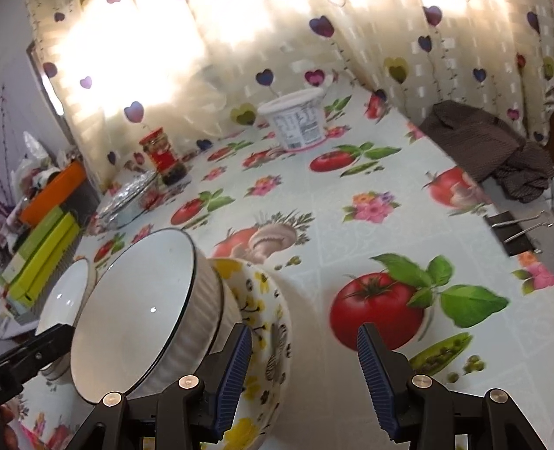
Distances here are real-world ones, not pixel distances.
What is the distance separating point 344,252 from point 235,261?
9.5 cm

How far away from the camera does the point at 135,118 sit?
0.636 m

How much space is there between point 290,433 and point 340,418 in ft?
0.106

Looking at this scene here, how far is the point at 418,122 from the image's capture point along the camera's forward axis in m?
0.625

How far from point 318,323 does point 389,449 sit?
4.07 inches

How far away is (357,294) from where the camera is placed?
19.0cm

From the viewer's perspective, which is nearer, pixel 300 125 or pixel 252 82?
pixel 300 125

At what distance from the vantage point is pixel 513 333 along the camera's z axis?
110 millimetres

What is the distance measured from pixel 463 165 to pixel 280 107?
1.351 ft

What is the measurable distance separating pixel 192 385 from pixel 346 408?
106 mm

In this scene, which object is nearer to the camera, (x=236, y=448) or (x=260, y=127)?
(x=236, y=448)

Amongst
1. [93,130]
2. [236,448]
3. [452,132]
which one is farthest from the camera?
[93,130]

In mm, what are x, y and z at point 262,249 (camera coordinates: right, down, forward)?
(-15, 25, 278)

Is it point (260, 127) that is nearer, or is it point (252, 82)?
point (252, 82)

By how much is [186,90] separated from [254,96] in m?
0.182

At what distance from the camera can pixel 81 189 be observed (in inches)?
29.09

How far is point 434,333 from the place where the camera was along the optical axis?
14.0cm

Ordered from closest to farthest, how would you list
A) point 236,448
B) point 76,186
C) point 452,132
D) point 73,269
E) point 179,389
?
point 179,389
point 236,448
point 73,269
point 452,132
point 76,186

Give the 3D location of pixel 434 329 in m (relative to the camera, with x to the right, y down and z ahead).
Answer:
(0.101, 0.066, 0.142)

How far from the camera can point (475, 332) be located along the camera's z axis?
12.6 centimetres

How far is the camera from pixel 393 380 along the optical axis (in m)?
0.068

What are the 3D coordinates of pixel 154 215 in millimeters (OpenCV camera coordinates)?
(-245, -25, 500)

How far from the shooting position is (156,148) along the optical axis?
1.822 feet
